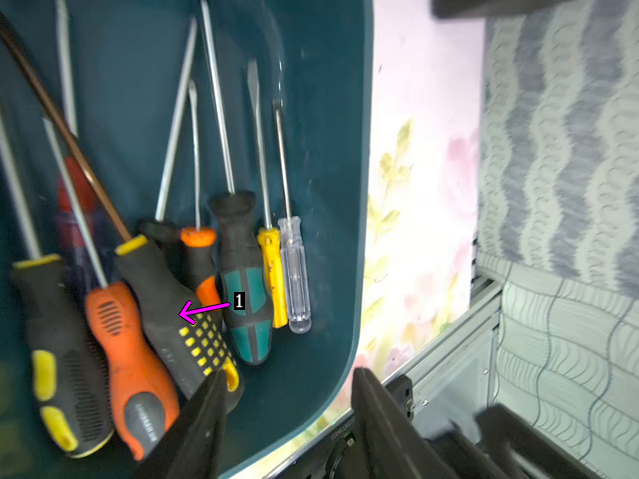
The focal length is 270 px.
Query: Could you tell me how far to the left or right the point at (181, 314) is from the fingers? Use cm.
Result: left: 5.5 cm
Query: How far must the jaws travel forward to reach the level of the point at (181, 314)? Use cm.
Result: about 4.0 cm
